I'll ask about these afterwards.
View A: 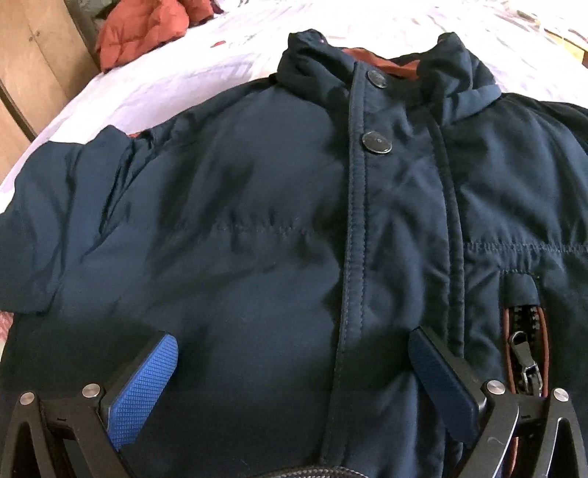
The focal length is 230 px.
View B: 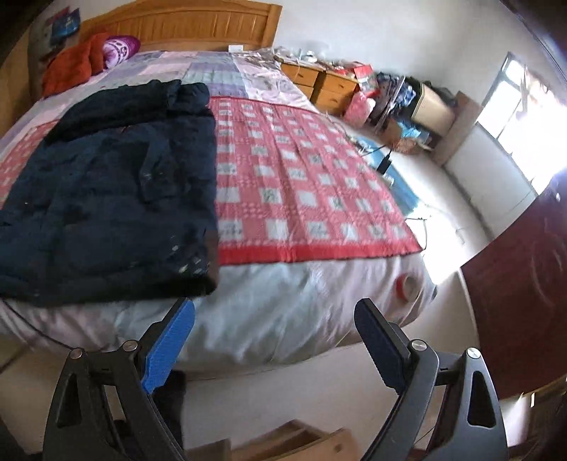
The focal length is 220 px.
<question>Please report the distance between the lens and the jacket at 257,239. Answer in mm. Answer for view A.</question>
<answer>125mm</answer>
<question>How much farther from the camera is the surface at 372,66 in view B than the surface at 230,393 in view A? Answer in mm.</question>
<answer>1684mm</answer>
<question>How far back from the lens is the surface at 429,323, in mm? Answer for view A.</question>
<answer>99mm</answer>
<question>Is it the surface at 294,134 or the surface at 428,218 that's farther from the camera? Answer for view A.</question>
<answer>the surface at 294,134</answer>
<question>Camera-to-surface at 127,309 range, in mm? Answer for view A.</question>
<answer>114mm</answer>
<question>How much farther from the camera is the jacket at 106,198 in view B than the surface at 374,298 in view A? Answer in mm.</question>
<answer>175mm</answer>
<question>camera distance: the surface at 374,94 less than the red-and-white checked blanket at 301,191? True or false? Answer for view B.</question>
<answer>false</answer>
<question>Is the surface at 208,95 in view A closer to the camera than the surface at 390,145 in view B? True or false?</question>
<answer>true</answer>
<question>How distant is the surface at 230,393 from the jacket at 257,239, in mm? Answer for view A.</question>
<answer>81mm</answer>
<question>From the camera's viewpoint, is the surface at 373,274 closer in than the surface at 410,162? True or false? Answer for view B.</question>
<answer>true</answer>
